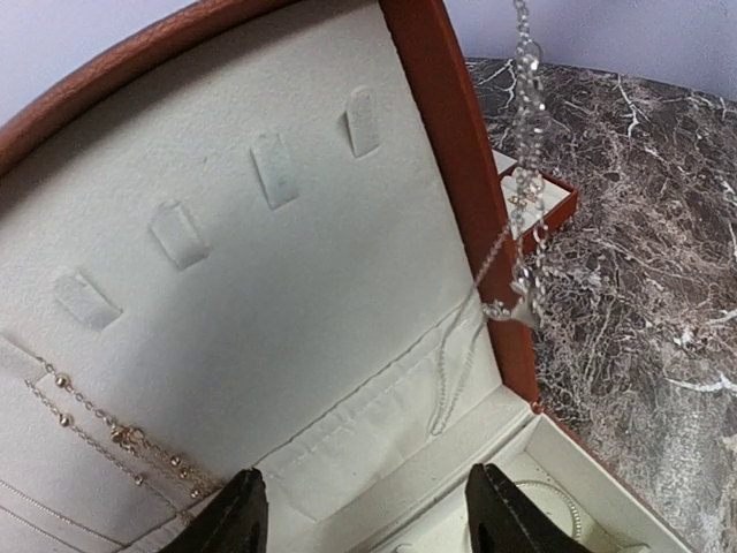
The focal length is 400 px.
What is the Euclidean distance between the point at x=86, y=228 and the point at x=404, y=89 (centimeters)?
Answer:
It's about 8.5 cm.
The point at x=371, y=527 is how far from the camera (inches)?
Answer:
Close to 5.3 in.
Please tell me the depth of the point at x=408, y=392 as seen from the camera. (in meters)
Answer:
Around 0.136 m.
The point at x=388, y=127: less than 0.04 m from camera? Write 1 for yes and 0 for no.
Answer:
0
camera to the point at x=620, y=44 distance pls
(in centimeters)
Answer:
Close to 45.2 cm.
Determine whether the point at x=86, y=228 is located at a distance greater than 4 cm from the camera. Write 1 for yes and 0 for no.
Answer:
1
